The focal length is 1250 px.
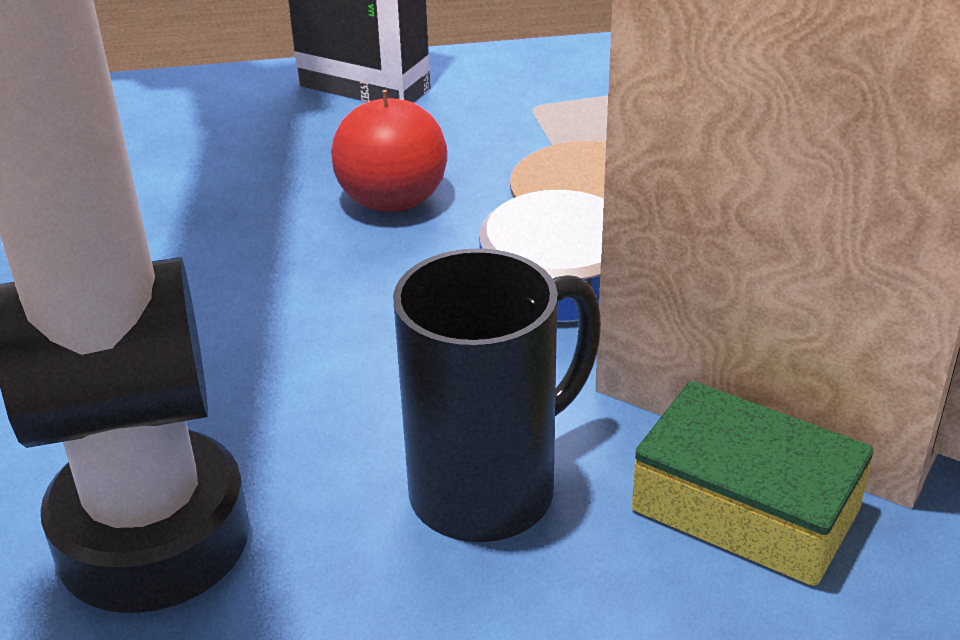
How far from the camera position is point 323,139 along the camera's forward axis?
82.1cm

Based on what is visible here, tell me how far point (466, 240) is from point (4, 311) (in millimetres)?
323

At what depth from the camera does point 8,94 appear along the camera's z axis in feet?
1.234

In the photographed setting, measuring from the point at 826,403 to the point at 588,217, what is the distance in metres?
0.186

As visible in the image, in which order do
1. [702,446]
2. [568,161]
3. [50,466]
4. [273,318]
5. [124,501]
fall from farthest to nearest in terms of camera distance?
[568,161] > [273,318] > [50,466] > [702,446] > [124,501]

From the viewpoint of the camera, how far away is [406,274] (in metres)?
0.507

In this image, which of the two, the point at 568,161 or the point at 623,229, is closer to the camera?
the point at 623,229

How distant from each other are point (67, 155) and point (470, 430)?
0.617 feet

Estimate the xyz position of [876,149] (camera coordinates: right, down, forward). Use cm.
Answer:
(14.7, -6.3, 46.3)

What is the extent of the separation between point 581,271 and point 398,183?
0.445 feet

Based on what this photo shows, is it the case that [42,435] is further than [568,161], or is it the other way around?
[568,161]

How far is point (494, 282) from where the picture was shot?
52.7 cm

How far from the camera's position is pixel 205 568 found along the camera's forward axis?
505 mm

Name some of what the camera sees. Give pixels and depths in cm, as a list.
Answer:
- sponge (751, 480): 50.8 cm

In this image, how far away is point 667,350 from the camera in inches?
22.51

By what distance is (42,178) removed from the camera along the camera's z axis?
1.300 feet

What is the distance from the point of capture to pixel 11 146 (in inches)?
15.30

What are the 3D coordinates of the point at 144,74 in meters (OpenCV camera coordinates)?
(-0.243, -0.178, 0.905)
